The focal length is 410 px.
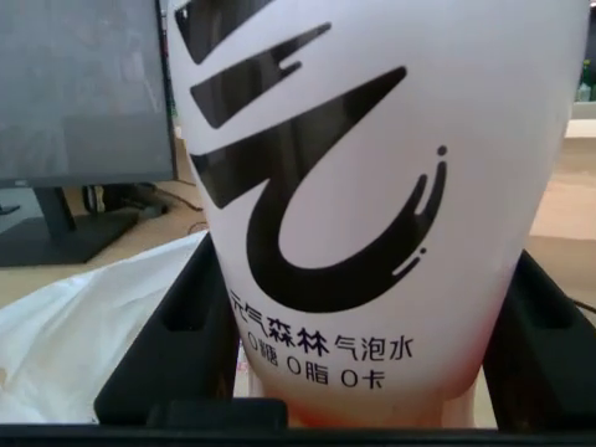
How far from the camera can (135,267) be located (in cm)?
34.1

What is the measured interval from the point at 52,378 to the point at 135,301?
0.084 metres

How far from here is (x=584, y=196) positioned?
0.417 meters

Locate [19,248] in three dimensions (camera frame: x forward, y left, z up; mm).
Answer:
(659, 435, -40)

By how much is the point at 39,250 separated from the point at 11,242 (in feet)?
0.274

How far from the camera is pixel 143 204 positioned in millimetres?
739

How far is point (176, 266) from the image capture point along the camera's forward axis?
1.221ft

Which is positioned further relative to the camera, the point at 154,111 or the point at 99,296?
the point at 154,111

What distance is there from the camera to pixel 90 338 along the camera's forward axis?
0.325m

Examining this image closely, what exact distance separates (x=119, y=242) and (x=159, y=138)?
0.675ft

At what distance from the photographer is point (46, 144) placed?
1.925 ft

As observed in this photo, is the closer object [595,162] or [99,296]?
[99,296]

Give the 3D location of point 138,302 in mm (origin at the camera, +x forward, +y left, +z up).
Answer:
(345, 132, -66)

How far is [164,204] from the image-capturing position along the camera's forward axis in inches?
28.86

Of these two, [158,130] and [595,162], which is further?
[158,130]

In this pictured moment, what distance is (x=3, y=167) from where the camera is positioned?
610mm

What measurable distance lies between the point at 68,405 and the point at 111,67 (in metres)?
0.425
